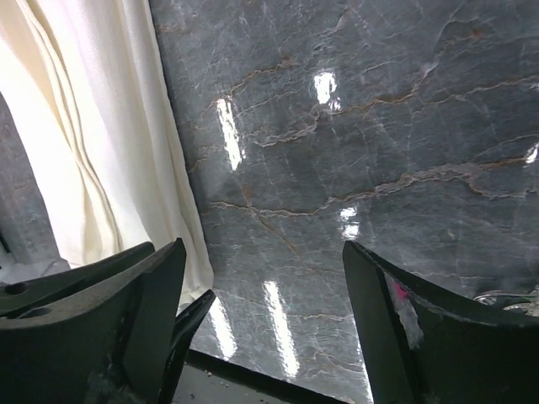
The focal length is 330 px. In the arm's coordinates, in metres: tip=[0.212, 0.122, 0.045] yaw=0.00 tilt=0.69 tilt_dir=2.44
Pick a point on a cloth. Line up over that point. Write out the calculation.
Cloth: pixel (82, 88)
Spot straight below the gripper: (298, 217)
Error right in the image ≈ -0.149 m
Error up in the image ≈ 0.060 m
Image right, in the arm's axes = (cos(yaw), sin(yaw)) = (cos(0.00), sin(0.00)) = (1.000, 0.000)
Image up, in the arm's axes = (-sin(yaw), cos(yaw)) = (0.000, 1.000)
Move = error right · image right + error up · image up = -0.149 · (1.000, 0.000) + 0.060 · (0.000, 1.000) = (-0.149, 0.060) m
Target = tip + move = (0.212, 0.122) + (-0.149, 0.060) = (0.063, 0.182) m
Length of the move = √((-0.149)² + 0.060²) = 0.161 m
Lined up before moving (within 0.02 m)? 0.161 ≥ 0.02, so no
